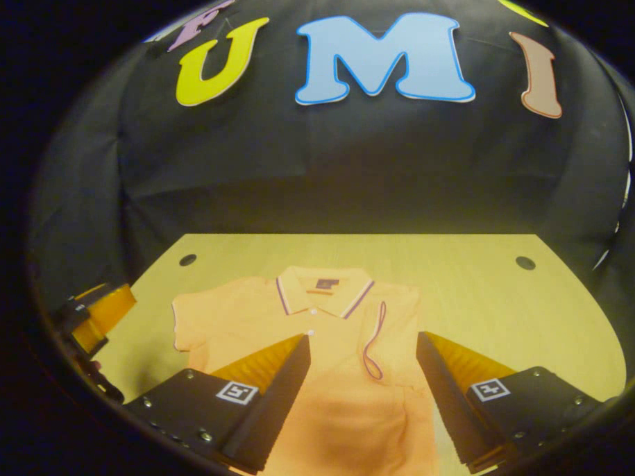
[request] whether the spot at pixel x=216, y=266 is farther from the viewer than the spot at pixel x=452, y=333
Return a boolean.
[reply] True
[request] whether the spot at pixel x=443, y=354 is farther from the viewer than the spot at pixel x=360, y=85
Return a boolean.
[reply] False
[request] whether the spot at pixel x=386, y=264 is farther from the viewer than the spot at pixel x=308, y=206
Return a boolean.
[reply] False
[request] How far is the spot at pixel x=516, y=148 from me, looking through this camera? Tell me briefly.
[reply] From the lens, the spot at pixel x=516, y=148 is about 29.9 cm away.
